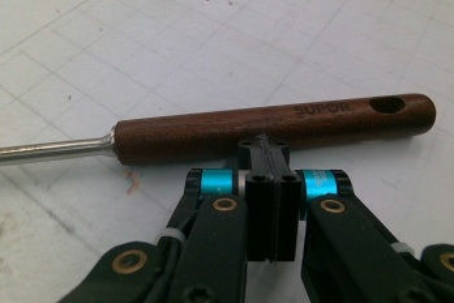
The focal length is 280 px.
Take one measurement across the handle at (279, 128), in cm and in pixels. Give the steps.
True span ≈ 13.0 cm
Endpoints: (116, 144), (435, 113)
Span in the image = √((435 − 116)² + (144 − 113)²) = 321 px
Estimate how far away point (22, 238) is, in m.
0.100
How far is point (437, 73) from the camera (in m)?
0.147
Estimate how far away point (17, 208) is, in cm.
10.5
